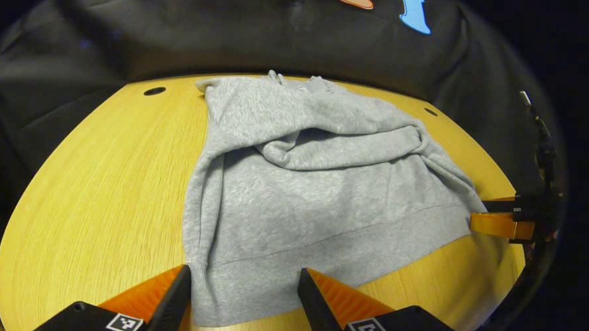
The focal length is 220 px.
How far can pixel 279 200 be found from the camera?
7.05 inches

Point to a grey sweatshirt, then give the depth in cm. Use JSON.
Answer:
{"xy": [315, 192], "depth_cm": 19.7}

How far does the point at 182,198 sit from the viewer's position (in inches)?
6.69

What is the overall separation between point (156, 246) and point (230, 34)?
0.537 meters

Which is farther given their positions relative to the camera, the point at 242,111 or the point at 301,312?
the point at 242,111

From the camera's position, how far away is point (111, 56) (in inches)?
13.10

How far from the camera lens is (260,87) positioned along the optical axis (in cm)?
26.2

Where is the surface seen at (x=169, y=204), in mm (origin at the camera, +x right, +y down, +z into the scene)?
(-111, 38, 162)

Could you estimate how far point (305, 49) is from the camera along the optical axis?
19.53 inches

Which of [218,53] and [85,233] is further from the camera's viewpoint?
[218,53]

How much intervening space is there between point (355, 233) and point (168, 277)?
154mm

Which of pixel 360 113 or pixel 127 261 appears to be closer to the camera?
pixel 127 261

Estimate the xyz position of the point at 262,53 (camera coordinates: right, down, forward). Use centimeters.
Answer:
(-6.4, -33.6, 48.3)

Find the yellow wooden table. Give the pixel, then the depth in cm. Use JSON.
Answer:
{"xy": [91, 213], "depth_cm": 12.8}

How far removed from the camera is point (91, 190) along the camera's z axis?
0.148 meters

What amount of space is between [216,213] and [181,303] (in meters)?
0.084

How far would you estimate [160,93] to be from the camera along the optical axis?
0.361 m

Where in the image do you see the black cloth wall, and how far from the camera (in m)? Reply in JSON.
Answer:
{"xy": [250, 40], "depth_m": 0.445}

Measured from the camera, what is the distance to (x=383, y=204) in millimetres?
205

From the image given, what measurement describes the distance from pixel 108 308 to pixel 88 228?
123 mm
